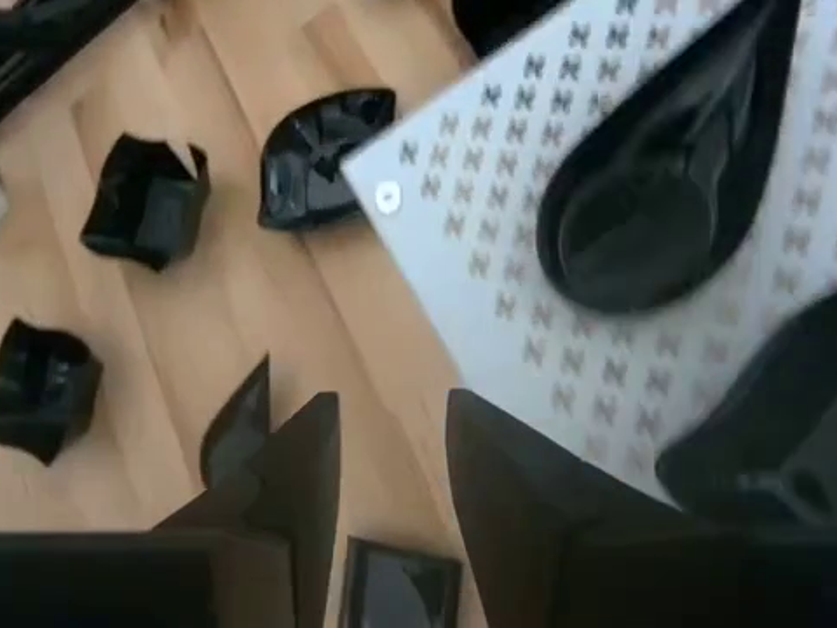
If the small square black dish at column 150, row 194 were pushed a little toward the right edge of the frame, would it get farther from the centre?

no

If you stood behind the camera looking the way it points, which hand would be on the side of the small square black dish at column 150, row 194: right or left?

left

